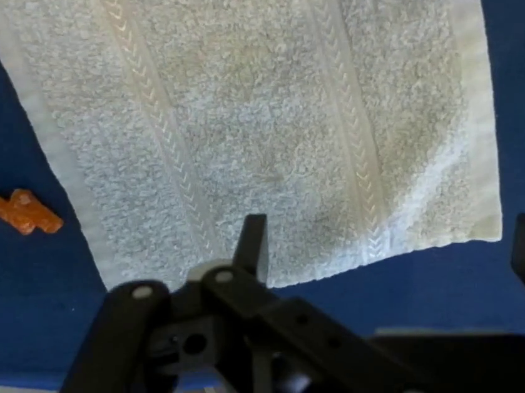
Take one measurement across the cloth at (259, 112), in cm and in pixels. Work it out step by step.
Real span ≈ 23.6 cm
Edge pixels: (28, 114), (492, 111)
Apparent span = √((492 − 28)² + (114 − 111)²) = 464 px
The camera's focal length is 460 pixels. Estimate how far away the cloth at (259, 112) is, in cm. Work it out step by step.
Distance from the camera = focal length × real span / apparent span = 460 × 23.6 / 464 = 23.4 cm
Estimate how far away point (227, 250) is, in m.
0.254
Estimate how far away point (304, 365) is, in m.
0.082
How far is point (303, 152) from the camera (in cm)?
23.5
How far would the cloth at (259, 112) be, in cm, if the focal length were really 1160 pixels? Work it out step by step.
Distance from the camera = focal length × real span / apparent span = 1160 × 23.6 / 464 = 59.0 cm
